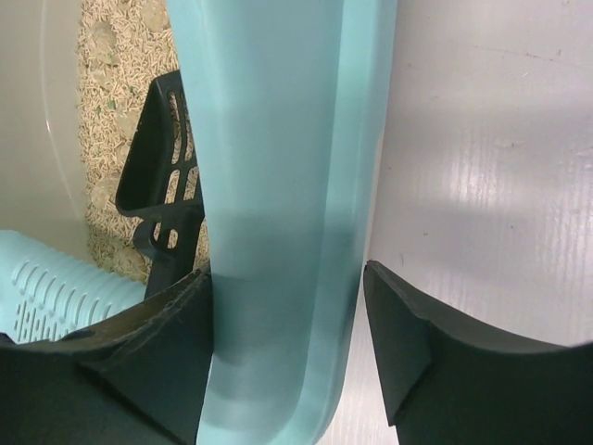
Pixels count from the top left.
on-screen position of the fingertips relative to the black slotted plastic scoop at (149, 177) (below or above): below
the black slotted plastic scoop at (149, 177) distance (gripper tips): 145 millimeters
